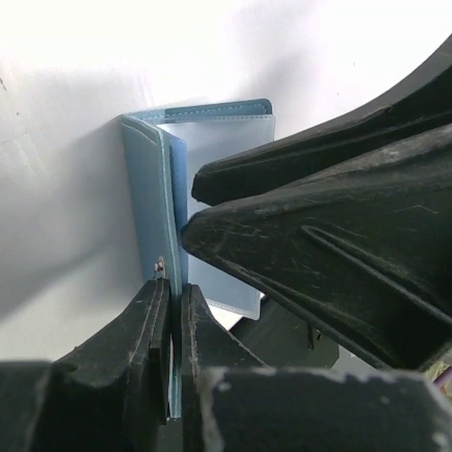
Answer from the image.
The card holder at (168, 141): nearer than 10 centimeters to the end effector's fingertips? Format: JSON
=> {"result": true}
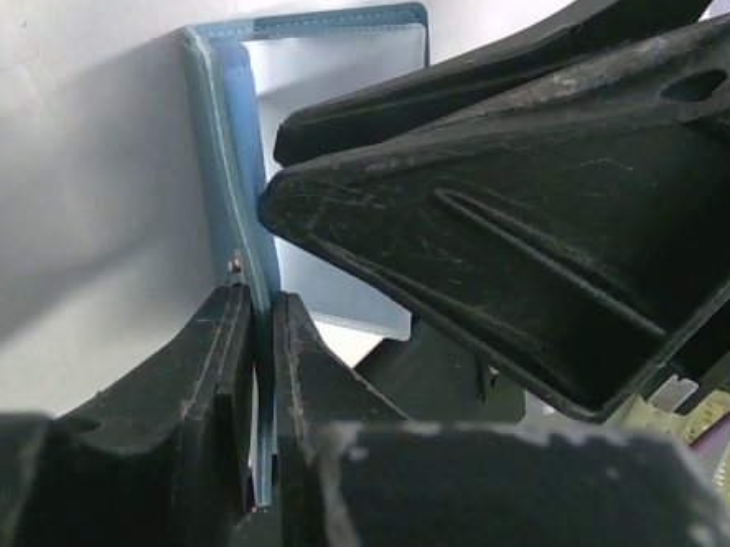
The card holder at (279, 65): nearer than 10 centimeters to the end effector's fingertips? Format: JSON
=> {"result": true}
